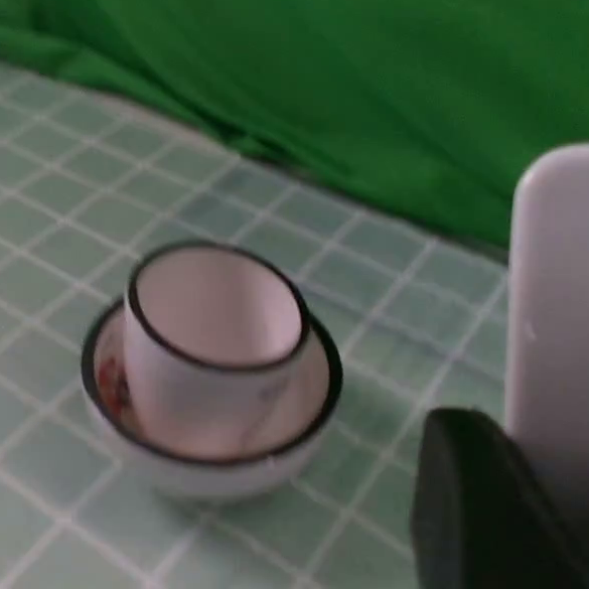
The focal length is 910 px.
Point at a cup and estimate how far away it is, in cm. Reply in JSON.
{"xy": [217, 315], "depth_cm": 40.8}
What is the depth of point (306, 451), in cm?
37.1
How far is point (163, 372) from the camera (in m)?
0.360
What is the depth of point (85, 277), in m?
0.520
